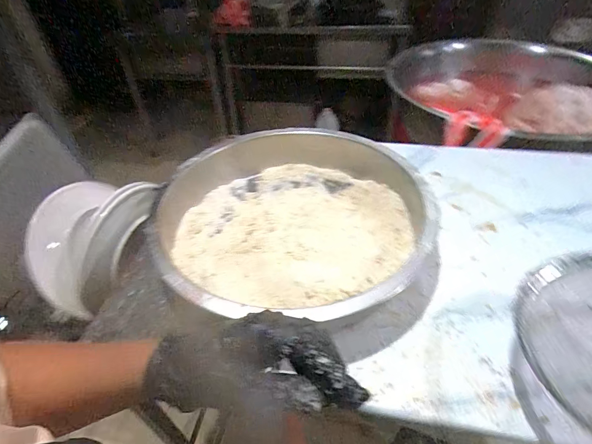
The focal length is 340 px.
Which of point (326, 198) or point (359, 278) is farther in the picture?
point (326, 198)

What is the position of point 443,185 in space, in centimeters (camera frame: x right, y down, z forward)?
(25.6, -6.3, 59.0)

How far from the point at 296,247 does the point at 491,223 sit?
309mm

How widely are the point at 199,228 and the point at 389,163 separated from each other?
332mm

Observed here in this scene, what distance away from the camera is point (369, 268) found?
0.433m

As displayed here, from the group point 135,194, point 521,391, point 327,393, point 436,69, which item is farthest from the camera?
point 436,69

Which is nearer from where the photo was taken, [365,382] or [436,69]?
[365,382]

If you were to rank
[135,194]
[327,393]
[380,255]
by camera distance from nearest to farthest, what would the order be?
[327,393] < [380,255] < [135,194]

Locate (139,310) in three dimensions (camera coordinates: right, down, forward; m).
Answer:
(-0.201, 0.114, 0.435)

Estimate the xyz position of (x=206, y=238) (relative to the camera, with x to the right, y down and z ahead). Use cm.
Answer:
(-13.7, 2.6, 52.1)

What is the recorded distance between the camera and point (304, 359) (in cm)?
23.5

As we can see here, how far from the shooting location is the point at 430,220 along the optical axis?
1.361ft

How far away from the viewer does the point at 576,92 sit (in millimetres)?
813

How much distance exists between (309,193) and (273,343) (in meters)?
0.388

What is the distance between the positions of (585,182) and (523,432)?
47.2 centimetres

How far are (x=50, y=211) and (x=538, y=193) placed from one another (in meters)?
0.850

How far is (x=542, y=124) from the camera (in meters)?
0.824

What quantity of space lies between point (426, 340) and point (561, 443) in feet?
0.466

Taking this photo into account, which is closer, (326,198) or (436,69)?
(326,198)

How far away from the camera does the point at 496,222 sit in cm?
52.4

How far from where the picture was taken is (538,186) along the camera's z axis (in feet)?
1.924

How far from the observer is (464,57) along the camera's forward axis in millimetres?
1111

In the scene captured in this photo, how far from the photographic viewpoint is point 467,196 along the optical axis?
0.583m
